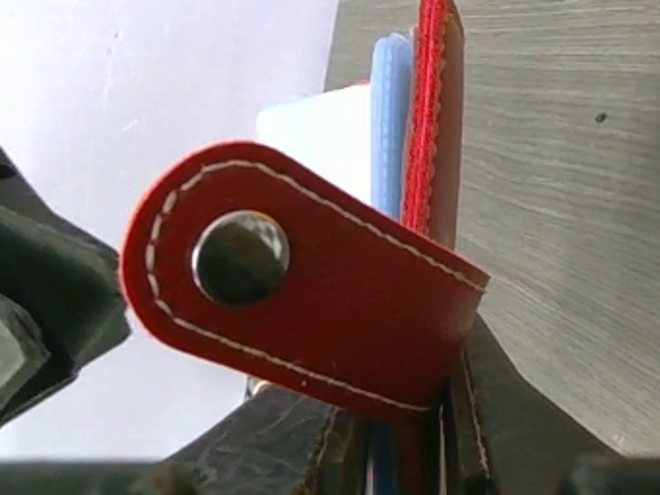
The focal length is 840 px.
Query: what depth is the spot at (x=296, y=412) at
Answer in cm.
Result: 9.3
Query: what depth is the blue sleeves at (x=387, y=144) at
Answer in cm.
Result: 12.3
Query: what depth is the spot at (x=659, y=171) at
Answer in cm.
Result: 28.1
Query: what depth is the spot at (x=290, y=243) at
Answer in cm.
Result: 8.5
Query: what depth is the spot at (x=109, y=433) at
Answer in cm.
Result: 82.9
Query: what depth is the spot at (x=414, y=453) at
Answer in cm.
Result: 10.4
